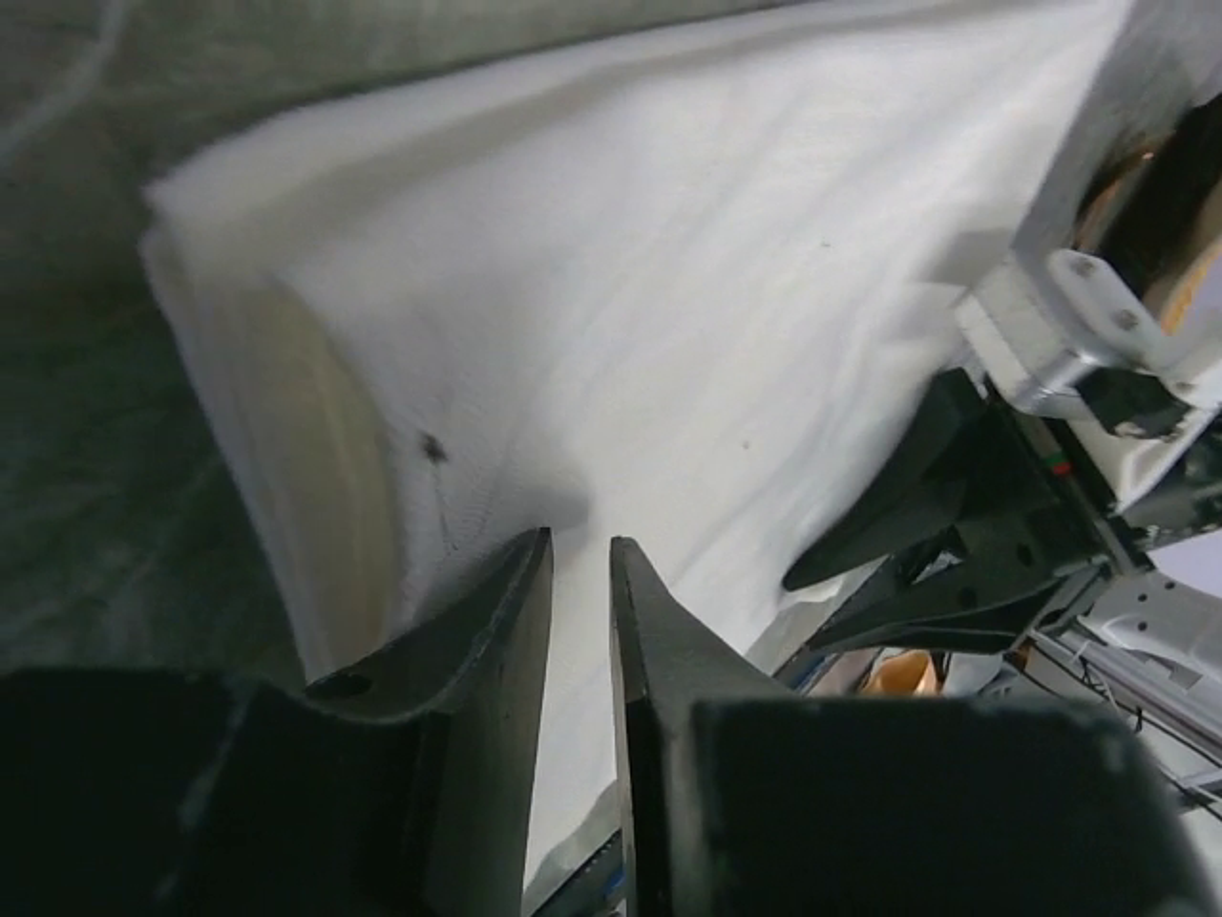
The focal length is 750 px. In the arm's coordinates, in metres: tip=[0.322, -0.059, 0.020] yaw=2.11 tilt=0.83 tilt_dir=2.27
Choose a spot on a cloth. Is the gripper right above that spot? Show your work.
Cloth: pixel (596, 291)
Where the gripper would land: (549, 530)
Error right in the picture ≈ 0.012 m
Error up in the picture ≈ 0.052 m
Picture right, in the arm's axes = (cos(yaw), sin(yaw)) = (cos(2.11), sin(2.11)) = (-0.513, 0.858)
Picture up, in the arm's axes = (-sin(yaw), cos(yaw)) = (-0.858, -0.513)
Move = error right × picture right + error up × picture up = 0.012 × (-0.513, 0.858) + 0.052 × (-0.858, -0.513) = (-0.051, -0.016) m
Goal = tip + move = (0.322, -0.059) + (-0.051, -0.016) = (0.271, -0.075) m
Length of the move = √((-0.051)² + (-0.016)²) = 0.053 m
Lined up (within 0.02 m)? 0.053 ≥ 0.02, so no
